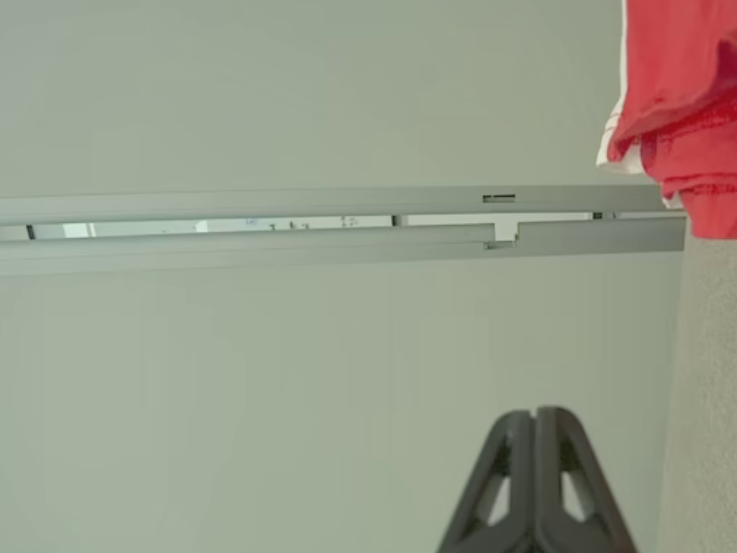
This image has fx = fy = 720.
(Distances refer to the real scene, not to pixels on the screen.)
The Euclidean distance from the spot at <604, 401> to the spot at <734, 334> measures 0.511m.
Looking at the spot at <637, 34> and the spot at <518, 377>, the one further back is the spot at <518, 377>.
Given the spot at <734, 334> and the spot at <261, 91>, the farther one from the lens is the spot at <261, 91>.
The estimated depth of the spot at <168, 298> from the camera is 0.818m.
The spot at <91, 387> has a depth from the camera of 0.854m.
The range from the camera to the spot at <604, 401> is 0.825m.
